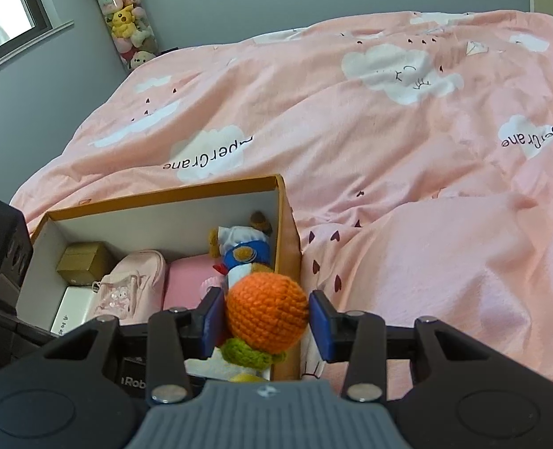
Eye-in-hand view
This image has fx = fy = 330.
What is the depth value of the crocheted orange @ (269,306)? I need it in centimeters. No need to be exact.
~12 cm
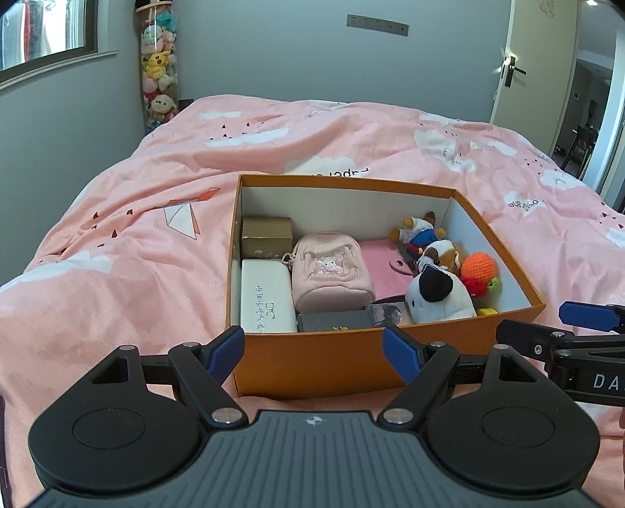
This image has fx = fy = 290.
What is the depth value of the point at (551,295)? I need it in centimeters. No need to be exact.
~26 cm
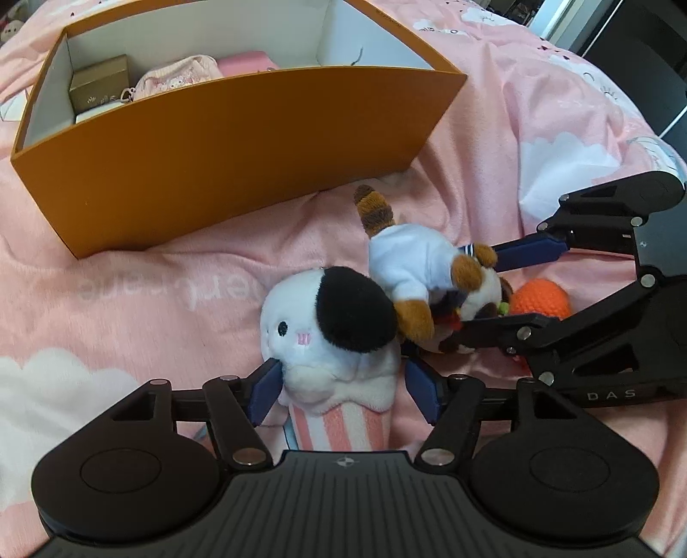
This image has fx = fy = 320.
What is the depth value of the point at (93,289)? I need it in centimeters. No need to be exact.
~14 cm
